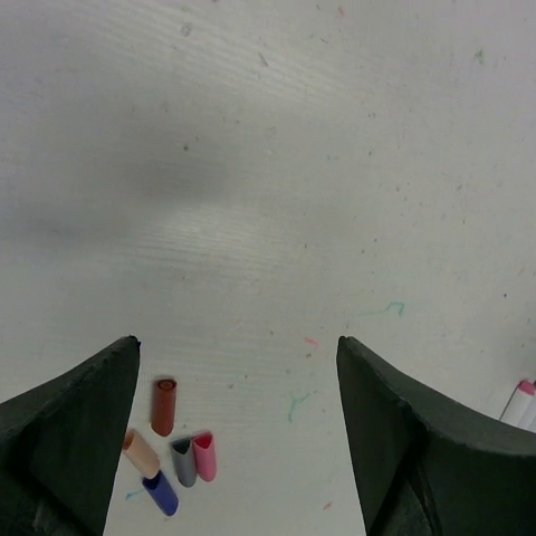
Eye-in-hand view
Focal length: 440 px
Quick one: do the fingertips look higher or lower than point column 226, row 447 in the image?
In the image, the fingertips appear higher than point column 226, row 447.
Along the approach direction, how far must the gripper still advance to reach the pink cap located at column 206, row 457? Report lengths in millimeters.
Roughly 9 millimeters.
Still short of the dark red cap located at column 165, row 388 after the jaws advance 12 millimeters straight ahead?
Yes.
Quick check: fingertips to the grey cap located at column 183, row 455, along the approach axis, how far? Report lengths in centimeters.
Still 0.8 centimeters.
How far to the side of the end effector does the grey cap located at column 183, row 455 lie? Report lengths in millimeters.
41 millimeters to the left.
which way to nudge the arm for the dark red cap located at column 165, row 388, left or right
Looks like left.
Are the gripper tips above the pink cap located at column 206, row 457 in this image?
Yes.
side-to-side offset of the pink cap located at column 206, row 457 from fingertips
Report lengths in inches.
Approximately 1.1 inches to the left.
